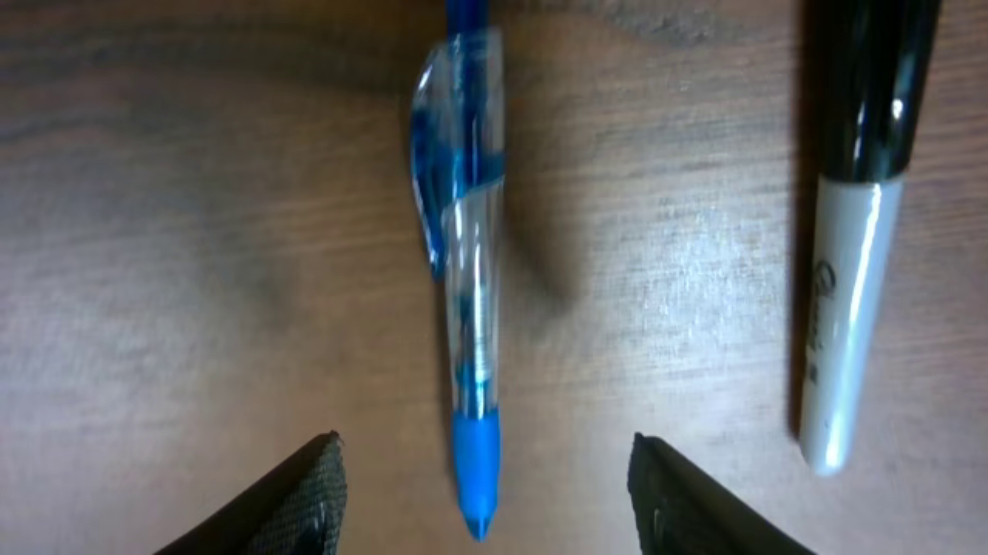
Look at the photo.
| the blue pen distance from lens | 0.08 metres. |
